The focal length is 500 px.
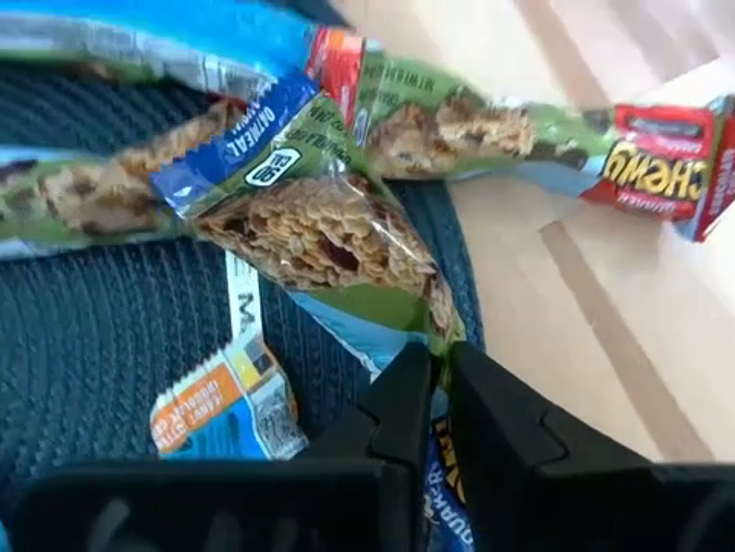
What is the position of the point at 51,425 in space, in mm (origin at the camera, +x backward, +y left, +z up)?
(-149, 92, -44)

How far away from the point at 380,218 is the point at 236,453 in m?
0.077

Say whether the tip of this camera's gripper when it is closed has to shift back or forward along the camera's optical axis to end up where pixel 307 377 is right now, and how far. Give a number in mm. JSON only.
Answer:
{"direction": "forward", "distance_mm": 39}

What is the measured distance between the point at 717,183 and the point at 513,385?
0.353ft

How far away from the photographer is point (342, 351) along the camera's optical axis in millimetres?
149

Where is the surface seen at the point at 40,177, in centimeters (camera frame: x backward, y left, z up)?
(-14.1, 9.0, 2.7)

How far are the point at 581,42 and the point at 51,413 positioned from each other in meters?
0.207

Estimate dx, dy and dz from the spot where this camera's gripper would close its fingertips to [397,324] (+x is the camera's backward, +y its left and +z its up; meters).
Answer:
(0.000, 0.010, 0.010)

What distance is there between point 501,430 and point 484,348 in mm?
84

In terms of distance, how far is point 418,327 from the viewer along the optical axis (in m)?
0.108

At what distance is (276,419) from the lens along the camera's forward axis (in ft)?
0.450

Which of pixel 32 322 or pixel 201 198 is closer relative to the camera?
pixel 201 198

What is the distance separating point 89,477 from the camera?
0.036 metres

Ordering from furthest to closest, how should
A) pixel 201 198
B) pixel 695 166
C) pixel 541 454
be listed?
pixel 695 166 > pixel 201 198 > pixel 541 454

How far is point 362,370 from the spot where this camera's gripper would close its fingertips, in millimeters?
44

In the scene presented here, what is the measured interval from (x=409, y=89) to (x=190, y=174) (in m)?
0.069

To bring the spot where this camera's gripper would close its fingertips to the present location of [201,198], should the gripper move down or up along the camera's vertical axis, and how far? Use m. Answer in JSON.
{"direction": "up", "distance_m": 0.037}

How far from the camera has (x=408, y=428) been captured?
6.7 centimetres

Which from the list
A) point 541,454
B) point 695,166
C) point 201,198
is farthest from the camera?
point 695,166

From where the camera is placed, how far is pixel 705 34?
0.167 meters

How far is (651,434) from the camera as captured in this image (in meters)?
0.143

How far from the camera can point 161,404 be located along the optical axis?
0.479 ft

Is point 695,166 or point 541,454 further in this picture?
point 695,166

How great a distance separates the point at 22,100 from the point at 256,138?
11.0cm

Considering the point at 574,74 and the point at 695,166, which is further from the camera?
the point at 574,74

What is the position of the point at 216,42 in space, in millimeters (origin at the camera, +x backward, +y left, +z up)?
(-147, 44, 68)

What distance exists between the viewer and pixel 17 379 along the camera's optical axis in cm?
15.2
